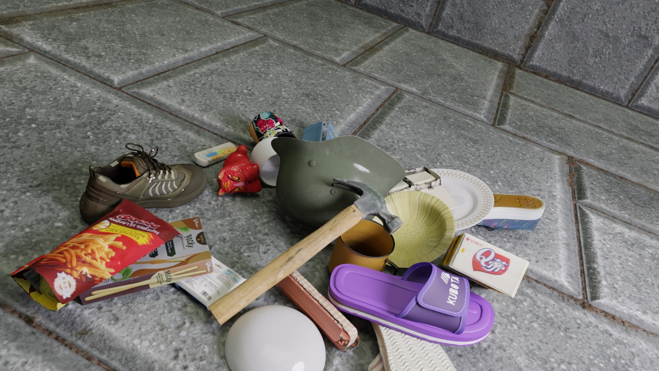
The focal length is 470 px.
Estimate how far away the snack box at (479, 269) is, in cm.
83.6
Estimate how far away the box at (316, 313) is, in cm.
75.5
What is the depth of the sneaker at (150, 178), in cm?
85.2
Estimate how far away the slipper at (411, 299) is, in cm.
73.6
